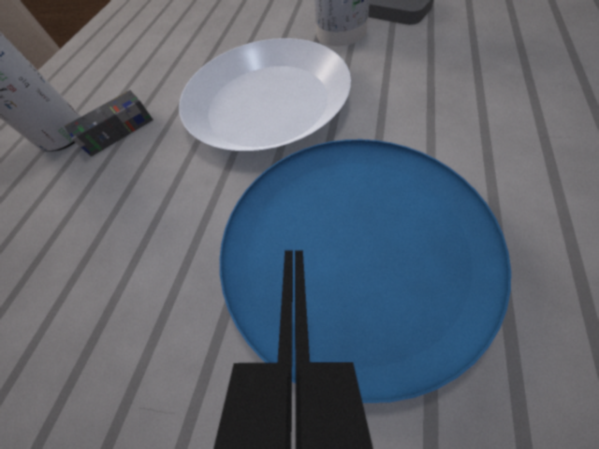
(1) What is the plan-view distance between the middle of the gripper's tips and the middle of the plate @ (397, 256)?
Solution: Roughly 47 millimetres
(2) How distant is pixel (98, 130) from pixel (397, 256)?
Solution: Roughly 292 millimetres
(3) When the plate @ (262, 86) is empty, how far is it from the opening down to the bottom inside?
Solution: Roughly 18 millimetres
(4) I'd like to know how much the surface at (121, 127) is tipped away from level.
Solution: Roughly 90 deg
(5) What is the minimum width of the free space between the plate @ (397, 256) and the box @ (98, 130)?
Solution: Roughly 159 millimetres
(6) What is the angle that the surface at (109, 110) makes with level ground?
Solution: Roughly 1 deg
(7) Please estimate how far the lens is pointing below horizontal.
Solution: Roughly 60 deg
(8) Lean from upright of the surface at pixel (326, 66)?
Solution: Roughly 49 deg
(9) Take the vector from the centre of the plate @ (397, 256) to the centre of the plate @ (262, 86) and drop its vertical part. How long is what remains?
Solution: Roughly 180 millimetres
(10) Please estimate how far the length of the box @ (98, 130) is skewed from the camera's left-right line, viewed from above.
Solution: Roughly 40 deg
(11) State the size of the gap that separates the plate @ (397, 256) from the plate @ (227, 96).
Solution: Roughly 8 millimetres
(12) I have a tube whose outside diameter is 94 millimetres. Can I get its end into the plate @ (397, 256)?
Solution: Yes
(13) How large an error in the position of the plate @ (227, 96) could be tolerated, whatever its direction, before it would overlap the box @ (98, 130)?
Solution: Roughly 39 millimetres
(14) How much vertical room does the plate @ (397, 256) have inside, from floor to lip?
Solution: Roughly 11 millimetres
